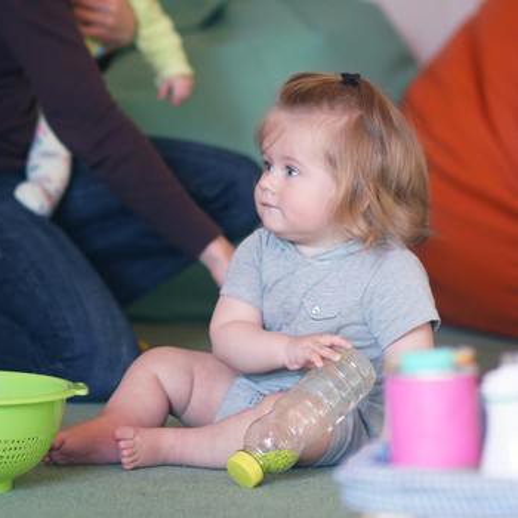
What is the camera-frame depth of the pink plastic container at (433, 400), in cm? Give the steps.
Edge pixels: (434, 347), (434, 469)
Real size parallel to the image plane ~ 10.2 cm
Apparent size = 469 - 347 = 122 px
Focal length ~ 2000 px
Distance from the camera = focal length * real size / apparent size = 2000 * 10.2 / 122 = 167.2 cm
